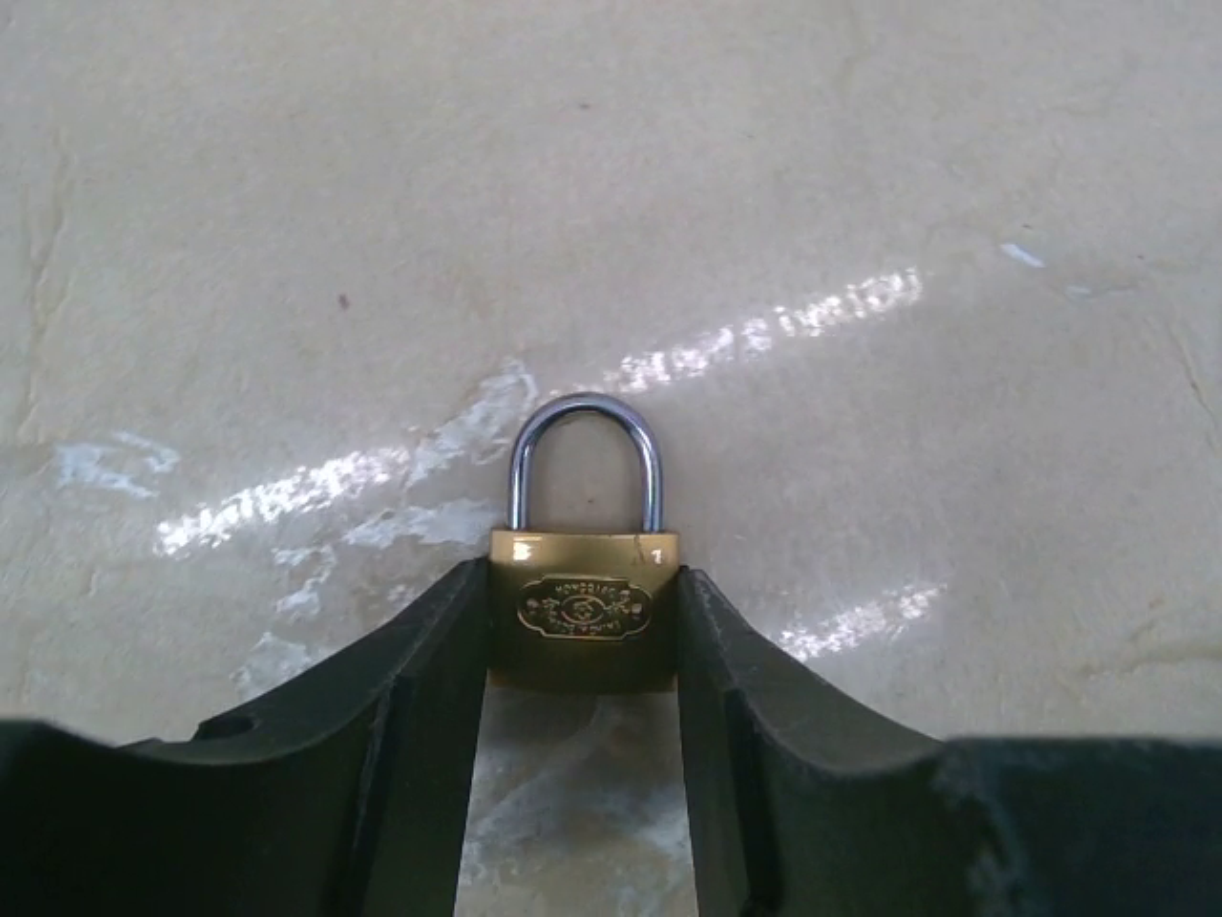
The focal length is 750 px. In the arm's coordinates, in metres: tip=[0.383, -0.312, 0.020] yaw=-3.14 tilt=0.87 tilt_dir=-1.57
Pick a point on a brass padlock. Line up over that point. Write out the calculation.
Brass padlock: at (583, 602)
Spot straight below the gripper: (582, 587)
Offset right in the image ≈ 0.000 m
Offset up in the image ≈ -0.001 m
Image right, in the arm's axes = (cos(yaw), sin(yaw)) = (cos(-3.14), sin(-3.14)) = (-1.000, -0.002)
Image up, in the arm's axes = (-sin(yaw), cos(yaw)) = (0.002, -1.000)
Move = offset right * image right + offset up * image up = 0.000 * (-1.000, -0.002) + (-0.001) * (0.002, -1.000) = (0.000, 0.001) m
Goal = tip + move = (0.383, -0.312) + (0.000, 0.001) = (0.383, -0.311) m
Distance to move = sqrt(0.000^2 + 0.001^2) = 0.001 m
Already lined up (within 0.02 m)? 0.001 < 0.02, so yes
